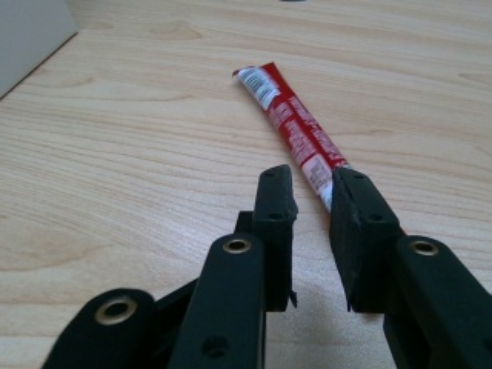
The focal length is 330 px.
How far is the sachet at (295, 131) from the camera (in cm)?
16.1
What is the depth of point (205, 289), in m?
0.060
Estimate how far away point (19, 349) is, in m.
0.114
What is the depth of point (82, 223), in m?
0.143
